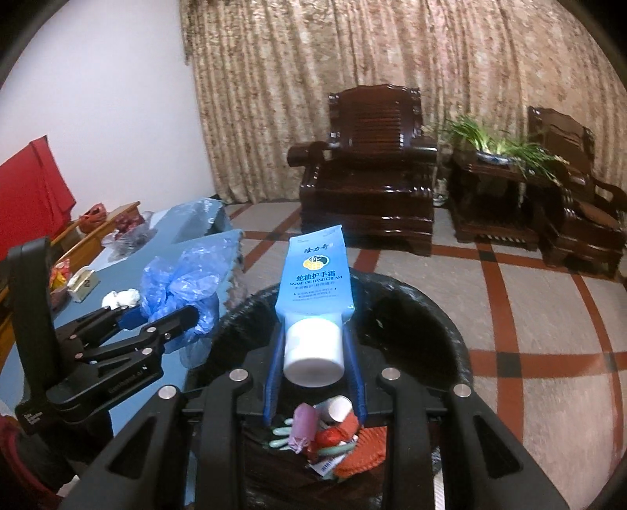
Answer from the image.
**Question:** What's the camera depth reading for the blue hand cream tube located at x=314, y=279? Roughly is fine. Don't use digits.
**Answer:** fifteen centimetres

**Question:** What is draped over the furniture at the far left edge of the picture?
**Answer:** A red cloth

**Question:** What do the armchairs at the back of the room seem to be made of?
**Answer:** They seem to be made of dark, polished wood.

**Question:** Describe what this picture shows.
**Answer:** A gripper holds a blue and white tube over a black-lined bin with a few items inside, beside a cluttered blue table in a room with dark wooden chairs and patterned curtains.

